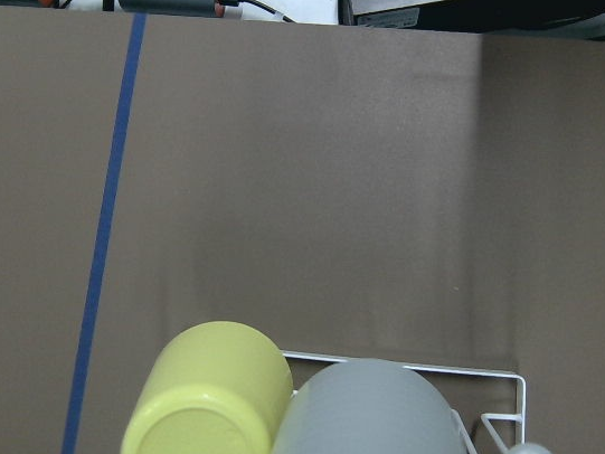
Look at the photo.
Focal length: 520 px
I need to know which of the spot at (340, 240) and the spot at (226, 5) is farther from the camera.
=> The spot at (226, 5) sits farther back.
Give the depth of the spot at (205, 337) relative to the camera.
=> The spot at (205, 337) sits about 233 millimetres away.
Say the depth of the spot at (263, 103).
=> I'd say 373 millimetres.
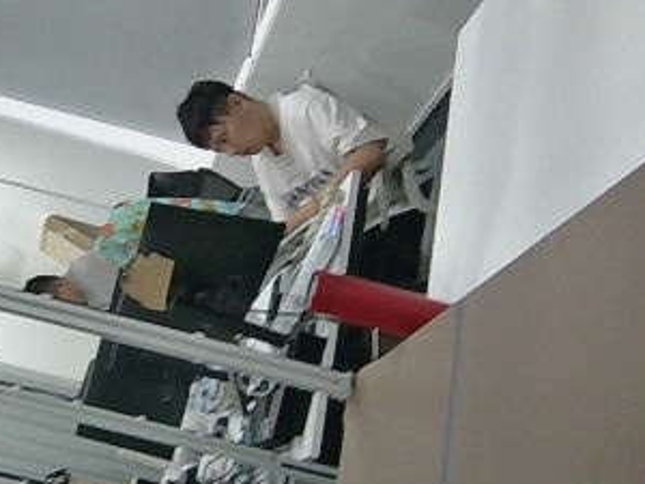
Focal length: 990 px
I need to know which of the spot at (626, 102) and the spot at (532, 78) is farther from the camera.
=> The spot at (532, 78) sits farther back.
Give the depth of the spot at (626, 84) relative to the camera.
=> The spot at (626, 84) sits about 1130 millimetres away.
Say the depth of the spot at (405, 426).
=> I'd say 1210 millimetres.
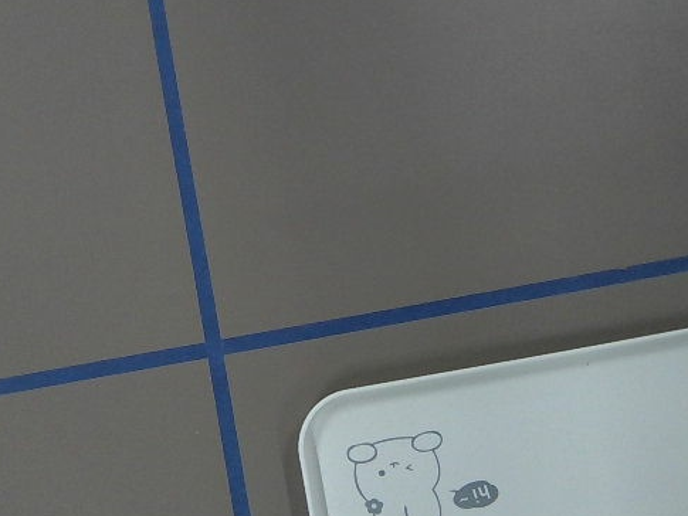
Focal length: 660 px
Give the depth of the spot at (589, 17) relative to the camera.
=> The spot at (589, 17) sits about 457 millimetres away.
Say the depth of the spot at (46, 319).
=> I'd say 400 millimetres.
